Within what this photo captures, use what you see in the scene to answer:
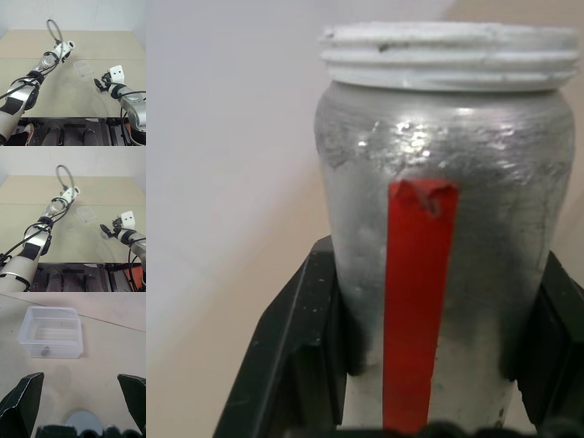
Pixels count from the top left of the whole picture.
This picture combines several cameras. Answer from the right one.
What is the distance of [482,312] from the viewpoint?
0.195 feet

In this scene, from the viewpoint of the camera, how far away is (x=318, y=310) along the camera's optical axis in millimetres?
62

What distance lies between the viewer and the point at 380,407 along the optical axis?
7.3 cm

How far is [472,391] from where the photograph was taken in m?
0.069

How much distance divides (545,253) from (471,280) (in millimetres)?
17

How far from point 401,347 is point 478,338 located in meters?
0.014

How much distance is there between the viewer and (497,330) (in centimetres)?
6.2

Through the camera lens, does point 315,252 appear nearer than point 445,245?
No

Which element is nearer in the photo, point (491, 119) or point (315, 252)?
point (491, 119)

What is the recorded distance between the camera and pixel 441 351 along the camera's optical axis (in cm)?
6.3

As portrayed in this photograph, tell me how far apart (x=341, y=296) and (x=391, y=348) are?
0.045ft

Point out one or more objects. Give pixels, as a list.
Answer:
- open jar (445, 210)

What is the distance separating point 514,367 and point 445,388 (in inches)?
0.64

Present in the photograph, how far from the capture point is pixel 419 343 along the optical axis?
63 mm

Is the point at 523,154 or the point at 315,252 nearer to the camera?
the point at 523,154

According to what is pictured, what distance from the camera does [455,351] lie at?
0.063 m

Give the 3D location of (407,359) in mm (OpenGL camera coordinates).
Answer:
(8, -25, -65)

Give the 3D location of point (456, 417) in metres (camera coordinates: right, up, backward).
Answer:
(0.019, -0.041, -0.072)
